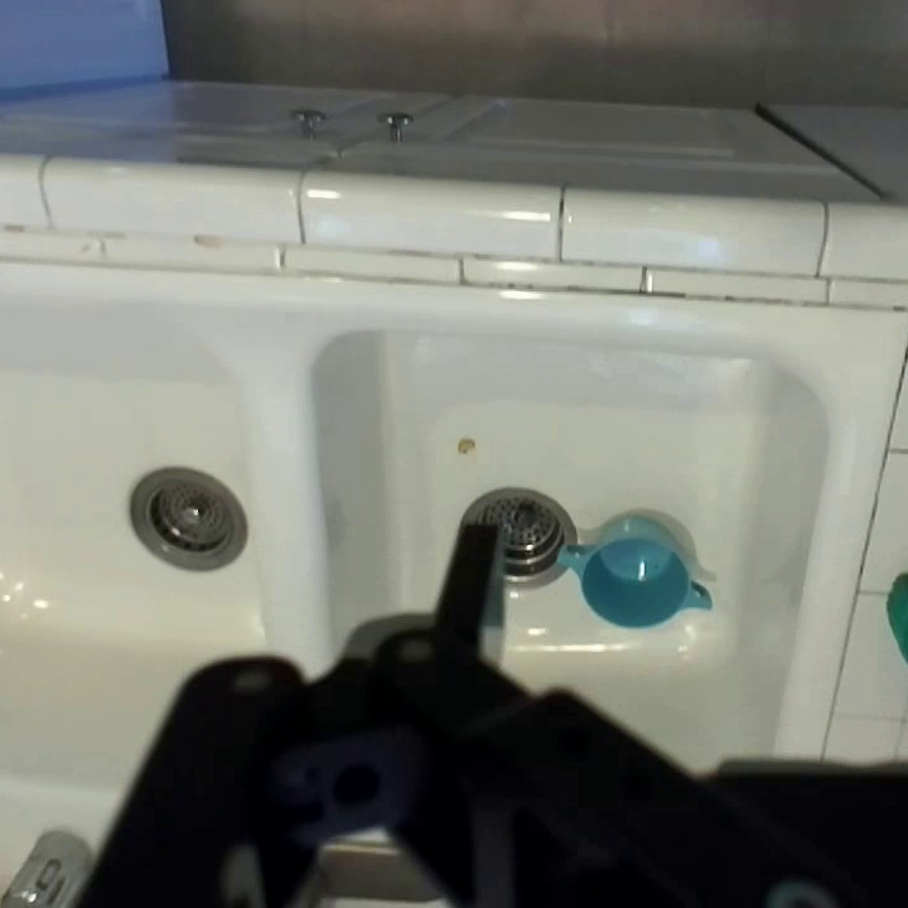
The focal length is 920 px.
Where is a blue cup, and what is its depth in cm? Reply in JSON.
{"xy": [631, 569], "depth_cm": 84.5}
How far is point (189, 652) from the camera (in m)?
0.931
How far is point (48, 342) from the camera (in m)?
0.809
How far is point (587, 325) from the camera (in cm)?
57.6
